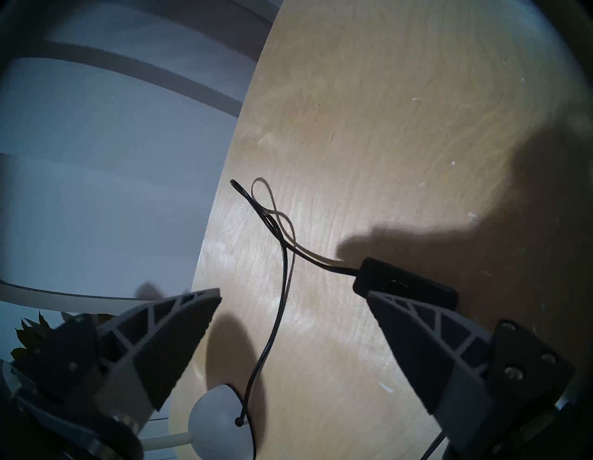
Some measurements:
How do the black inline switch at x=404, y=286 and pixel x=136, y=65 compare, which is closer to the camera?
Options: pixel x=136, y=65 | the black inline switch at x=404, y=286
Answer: the black inline switch at x=404, y=286
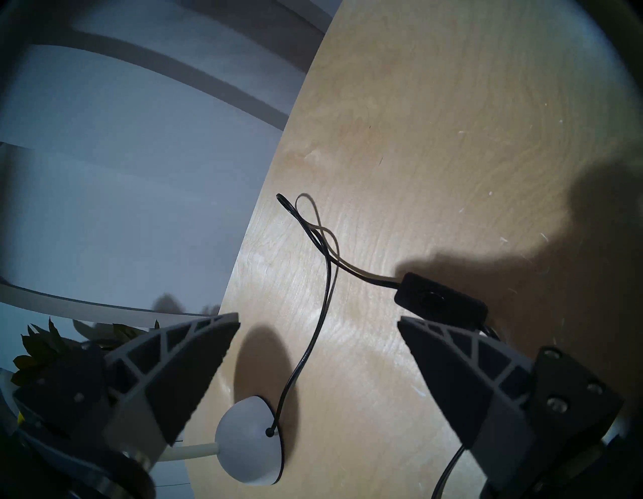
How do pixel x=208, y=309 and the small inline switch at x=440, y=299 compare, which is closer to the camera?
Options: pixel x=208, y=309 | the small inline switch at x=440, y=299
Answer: the small inline switch at x=440, y=299
